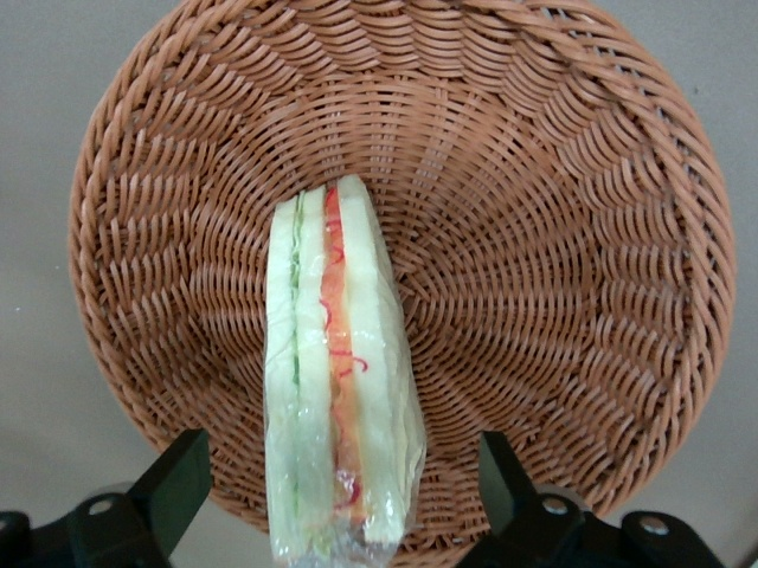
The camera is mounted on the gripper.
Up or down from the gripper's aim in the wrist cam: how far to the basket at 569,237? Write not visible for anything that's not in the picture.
up: 6.7 cm
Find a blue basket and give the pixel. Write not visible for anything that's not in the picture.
not visible
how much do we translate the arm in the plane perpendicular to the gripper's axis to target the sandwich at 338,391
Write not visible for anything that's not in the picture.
left: 0.4 cm / up: 1.4 cm
